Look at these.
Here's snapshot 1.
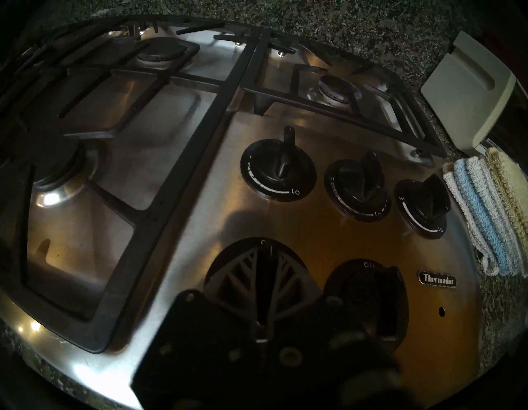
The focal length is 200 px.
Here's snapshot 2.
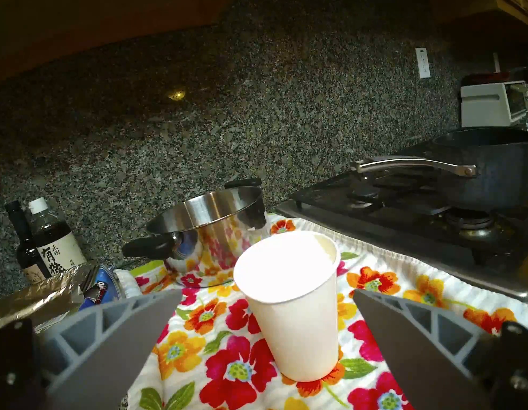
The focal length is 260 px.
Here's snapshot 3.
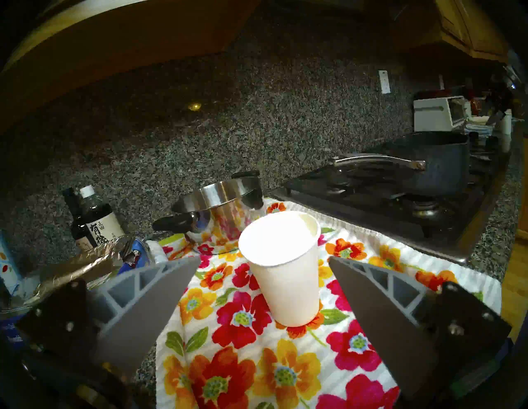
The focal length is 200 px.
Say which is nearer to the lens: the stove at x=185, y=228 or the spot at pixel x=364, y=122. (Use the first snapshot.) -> stove at x=185, y=228
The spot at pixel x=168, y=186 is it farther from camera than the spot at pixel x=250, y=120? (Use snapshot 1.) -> No.
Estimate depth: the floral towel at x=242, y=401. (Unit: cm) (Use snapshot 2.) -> 19.5
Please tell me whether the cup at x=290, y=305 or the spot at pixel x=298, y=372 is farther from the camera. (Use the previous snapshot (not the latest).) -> spot at pixel x=298, y=372
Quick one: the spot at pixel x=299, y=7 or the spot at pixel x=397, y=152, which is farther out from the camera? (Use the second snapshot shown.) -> spot at pixel x=397, y=152
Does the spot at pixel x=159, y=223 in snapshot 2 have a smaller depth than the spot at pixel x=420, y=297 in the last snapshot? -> No.
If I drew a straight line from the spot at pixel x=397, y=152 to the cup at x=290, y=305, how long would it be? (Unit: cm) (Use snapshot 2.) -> 83.5
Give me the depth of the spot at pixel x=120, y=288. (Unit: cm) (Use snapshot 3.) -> 7.1
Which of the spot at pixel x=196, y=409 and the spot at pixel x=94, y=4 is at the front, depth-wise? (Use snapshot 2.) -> spot at pixel x=196, y=409
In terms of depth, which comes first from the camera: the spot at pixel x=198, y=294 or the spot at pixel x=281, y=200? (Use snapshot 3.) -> spot at pixel x=198, y=294
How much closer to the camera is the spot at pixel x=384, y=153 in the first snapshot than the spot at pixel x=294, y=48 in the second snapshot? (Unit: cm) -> 44.5
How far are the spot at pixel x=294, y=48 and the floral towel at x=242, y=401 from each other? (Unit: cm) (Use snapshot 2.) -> 74.2
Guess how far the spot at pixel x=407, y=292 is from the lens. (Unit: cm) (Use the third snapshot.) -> 6.8
